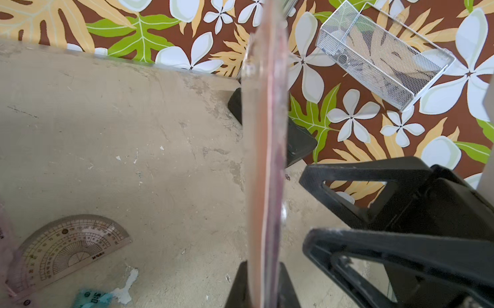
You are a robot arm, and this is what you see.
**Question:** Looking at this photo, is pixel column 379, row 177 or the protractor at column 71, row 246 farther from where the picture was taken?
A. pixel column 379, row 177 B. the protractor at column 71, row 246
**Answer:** B

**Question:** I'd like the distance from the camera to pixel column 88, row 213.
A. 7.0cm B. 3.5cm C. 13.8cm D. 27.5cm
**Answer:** D

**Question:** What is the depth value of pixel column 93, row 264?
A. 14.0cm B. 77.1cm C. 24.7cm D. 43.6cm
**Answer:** C

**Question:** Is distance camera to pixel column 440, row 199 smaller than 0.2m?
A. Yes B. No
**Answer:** A

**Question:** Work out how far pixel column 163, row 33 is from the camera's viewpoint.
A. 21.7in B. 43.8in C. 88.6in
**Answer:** A

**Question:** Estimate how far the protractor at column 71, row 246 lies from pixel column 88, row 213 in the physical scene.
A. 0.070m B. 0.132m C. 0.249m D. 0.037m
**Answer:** D

